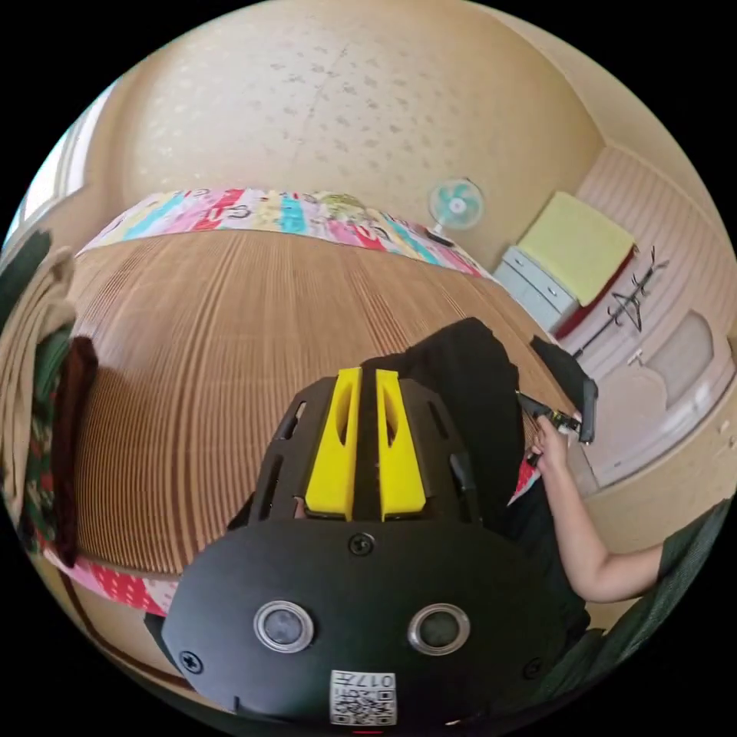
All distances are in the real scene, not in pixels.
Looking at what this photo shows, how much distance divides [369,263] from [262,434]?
0.647m

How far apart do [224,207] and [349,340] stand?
0.994 meters

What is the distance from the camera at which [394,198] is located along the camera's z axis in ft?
4.336

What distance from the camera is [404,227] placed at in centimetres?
130.3

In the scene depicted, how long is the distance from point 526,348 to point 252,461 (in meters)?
0.932

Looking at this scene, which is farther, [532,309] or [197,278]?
[532,309]

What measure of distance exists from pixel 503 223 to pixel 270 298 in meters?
2.435

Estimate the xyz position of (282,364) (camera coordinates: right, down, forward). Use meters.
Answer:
(-0.140, -0.018, 0.323)

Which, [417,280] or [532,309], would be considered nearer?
[417,280]

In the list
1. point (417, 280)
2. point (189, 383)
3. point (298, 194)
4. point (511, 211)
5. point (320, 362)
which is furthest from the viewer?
point (511, 211)

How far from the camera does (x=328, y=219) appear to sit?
0.918 metres

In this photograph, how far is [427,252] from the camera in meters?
1.054

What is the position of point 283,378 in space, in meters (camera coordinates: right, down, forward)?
(-0.131, 0.005, 0.309)

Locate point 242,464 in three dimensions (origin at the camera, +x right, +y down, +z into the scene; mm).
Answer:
(-154, 107, 219)

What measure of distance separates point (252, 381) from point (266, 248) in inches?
18.94

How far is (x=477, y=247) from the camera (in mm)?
1848

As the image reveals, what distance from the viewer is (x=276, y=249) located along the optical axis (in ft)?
1.794

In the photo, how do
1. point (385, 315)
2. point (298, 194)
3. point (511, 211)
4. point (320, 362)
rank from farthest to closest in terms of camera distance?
point (511, 211)
point (298, 194)
point (385, 315)
point (320, 362)

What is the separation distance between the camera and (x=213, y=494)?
185mm

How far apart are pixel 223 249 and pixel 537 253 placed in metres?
2.692

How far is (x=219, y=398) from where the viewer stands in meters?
0.251

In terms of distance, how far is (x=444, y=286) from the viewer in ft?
2.577
